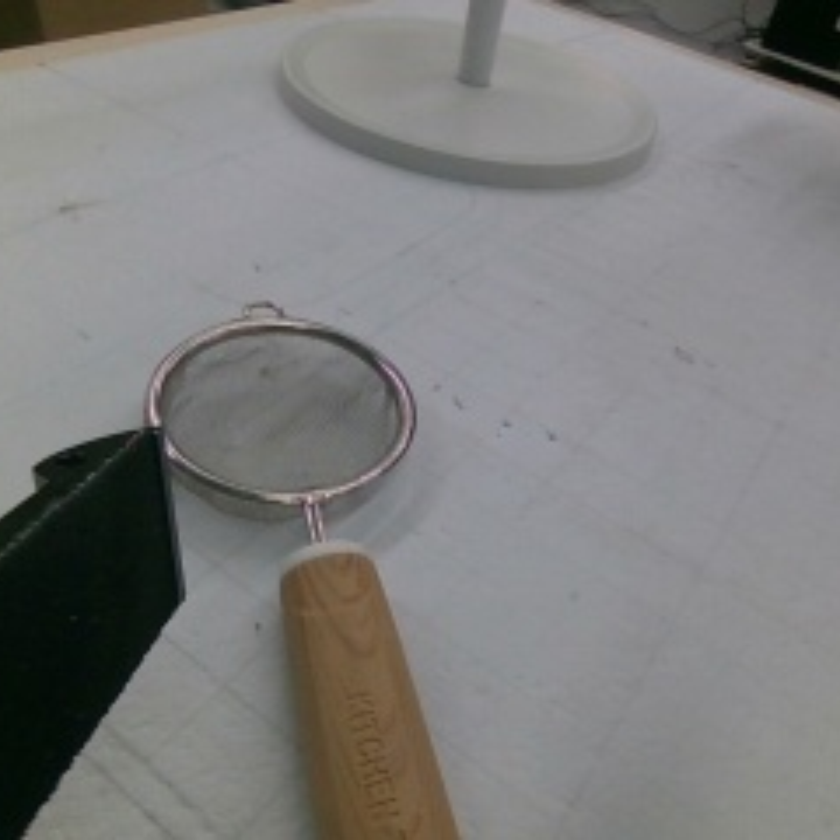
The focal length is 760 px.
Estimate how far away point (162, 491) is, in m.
0.092
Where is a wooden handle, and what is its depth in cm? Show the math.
Position in the image: (379, 796)
Edge pixels: (302, 721), (413, 690)
Span in pixels = √((413 − 302)² + (721 − 690)²) = 115 px
Real span ≈ 2.1 cm
Distance = focal length × real span ÷ span in pixels = 760 × 2.1 ÷ 115 = 13.9 cm
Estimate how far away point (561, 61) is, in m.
0.478
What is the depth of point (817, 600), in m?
0.203
